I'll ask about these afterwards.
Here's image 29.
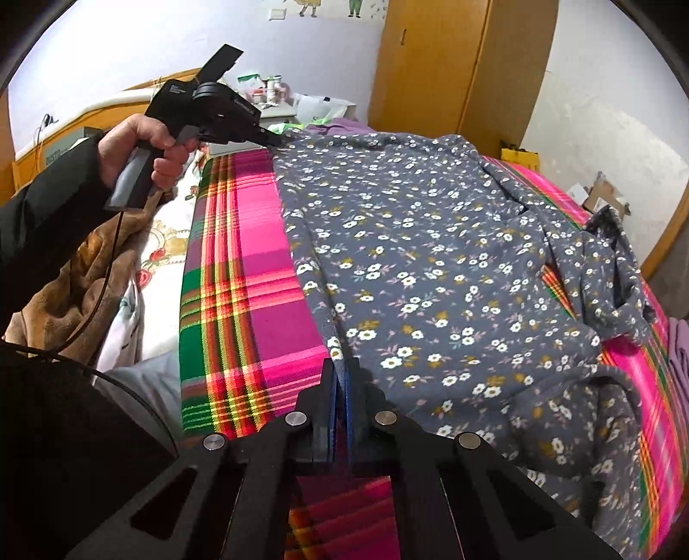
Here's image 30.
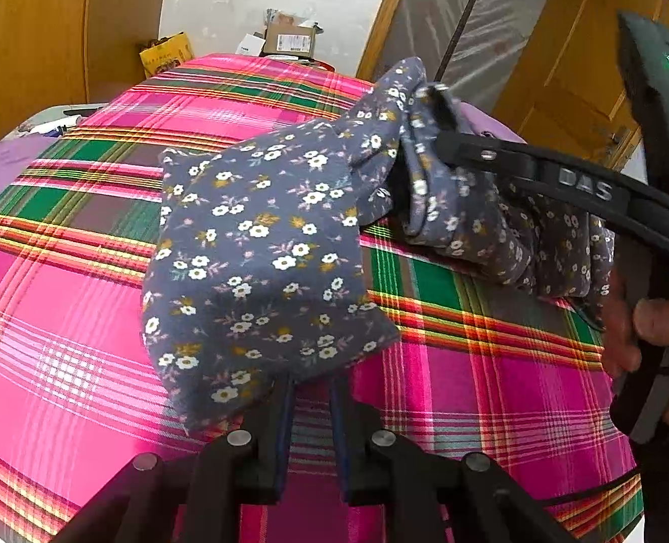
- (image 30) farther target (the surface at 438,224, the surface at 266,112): the surface at 266,112
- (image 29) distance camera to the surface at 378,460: 6 cm
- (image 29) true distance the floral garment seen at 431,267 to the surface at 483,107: 121 cm
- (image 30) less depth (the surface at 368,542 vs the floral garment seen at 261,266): the surface at 368,542
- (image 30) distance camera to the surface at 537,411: 16 cm
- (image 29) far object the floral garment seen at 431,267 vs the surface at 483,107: the surface at 483,107
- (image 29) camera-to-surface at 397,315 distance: 16 cm
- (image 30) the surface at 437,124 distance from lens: 16 cm
